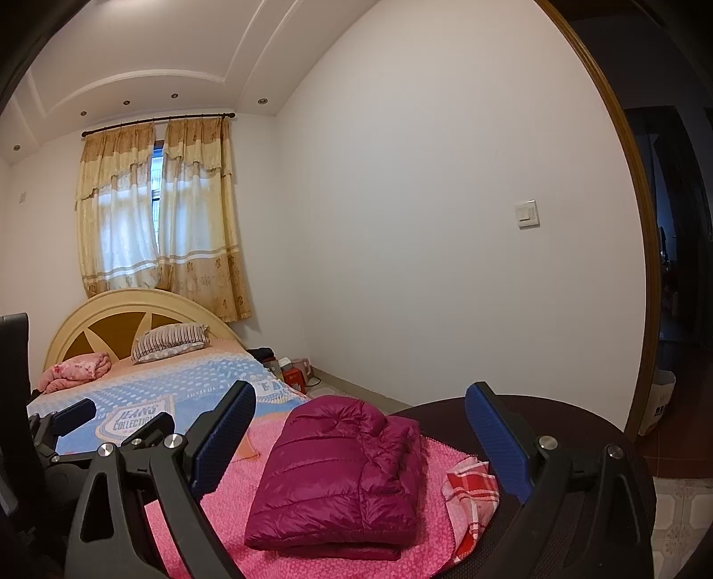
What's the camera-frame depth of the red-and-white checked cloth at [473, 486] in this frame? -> 322 mm
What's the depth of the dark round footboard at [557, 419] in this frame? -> 410 mm
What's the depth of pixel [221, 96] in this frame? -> 1807 mm
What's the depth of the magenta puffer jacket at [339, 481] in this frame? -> 272 mm
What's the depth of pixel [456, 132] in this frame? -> 964 mm
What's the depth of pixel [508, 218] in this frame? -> 898 mm
